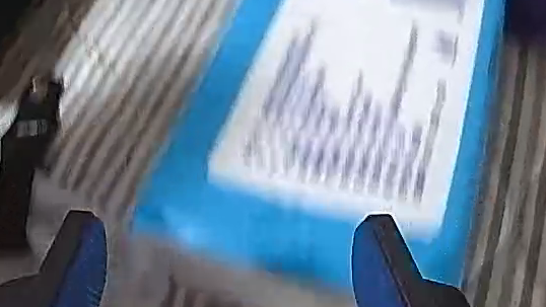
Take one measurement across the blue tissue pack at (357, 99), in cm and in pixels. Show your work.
True size: about 8.7 cm
Edge pixels: (207, 69), (492, 126)
Apparent size = sqrt((492 - 207)^2 + (126 - 69)^2) = 291 px
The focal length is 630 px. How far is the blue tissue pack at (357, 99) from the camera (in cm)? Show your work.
Depth = focal length * true size / apparent size = 630 * 8.7 / 291 = 18.8 cm
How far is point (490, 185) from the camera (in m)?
0.213
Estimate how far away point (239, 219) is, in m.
0.159
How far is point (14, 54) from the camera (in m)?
0.303
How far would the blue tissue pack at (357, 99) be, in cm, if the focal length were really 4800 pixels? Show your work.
Depth = focal length * true size / apparent size = 4800 * 8.7 / 291 = 143.5 cm
